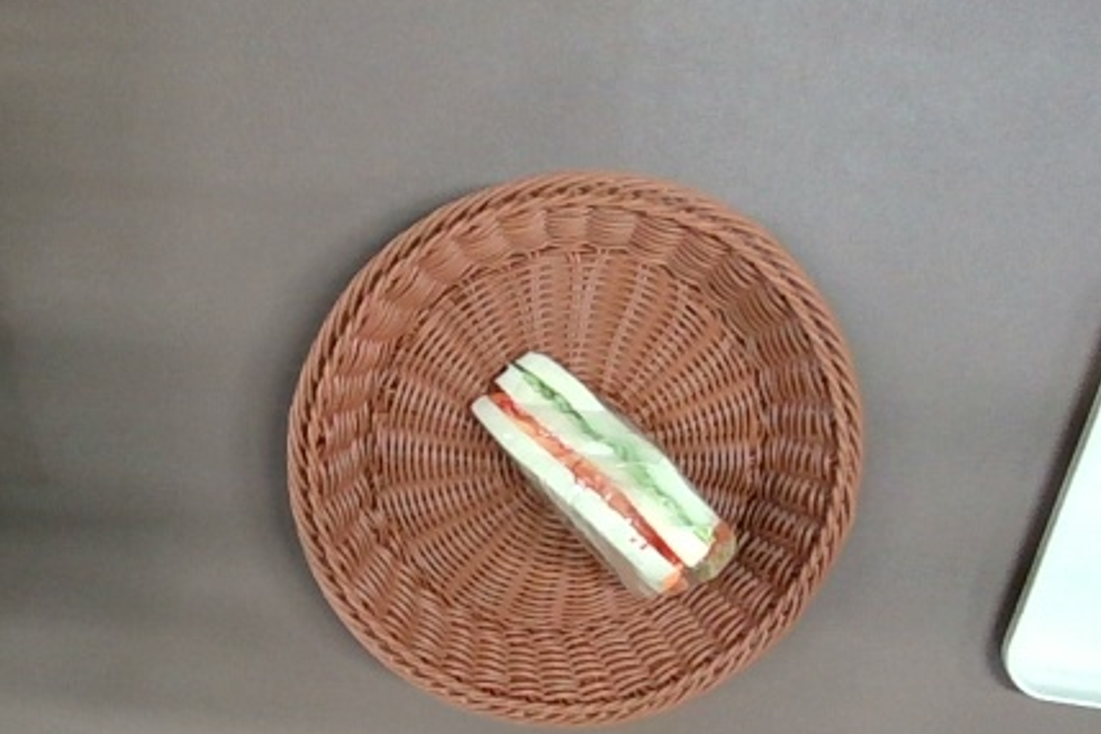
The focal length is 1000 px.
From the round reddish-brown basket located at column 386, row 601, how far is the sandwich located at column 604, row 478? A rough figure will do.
0.15 metres
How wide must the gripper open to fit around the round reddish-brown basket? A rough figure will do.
0.29 metres
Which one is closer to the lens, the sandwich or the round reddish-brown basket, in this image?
the sandwich
